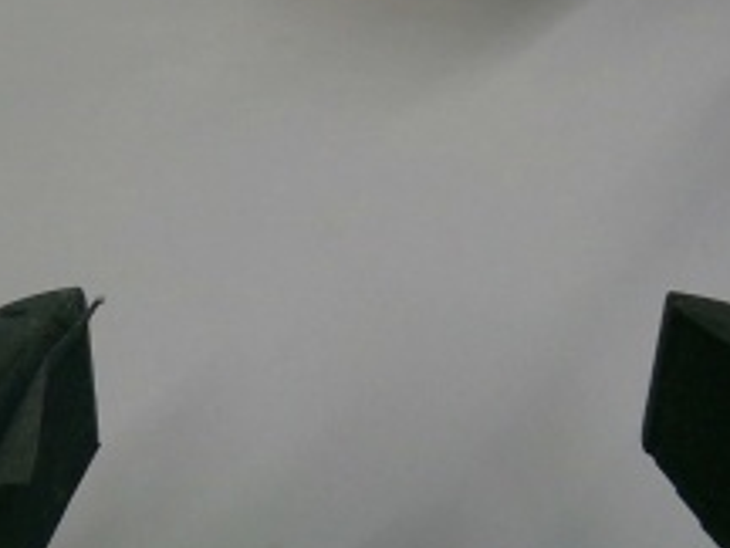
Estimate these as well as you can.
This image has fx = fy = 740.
Question: How far do you reckon pixel (721, 512) is from pixel (309, 187)? (Unit: inches)
Answer: 5.6

Question: Tell me the distance from the viewpoint to pixel (309, 187). (Unit: inches)
Answer: 8.1

Question: What depth does the camera see pixel (38, 350) at? (Unit: inches)
Answer: 3.1

Question: the depth at pixel (126, 96)? (Unit: inches)
Answer: 9.3

Question: Could you estimate how far pixel (62, 191) is from the camera? (Unit: inches)
Answer: 8.1

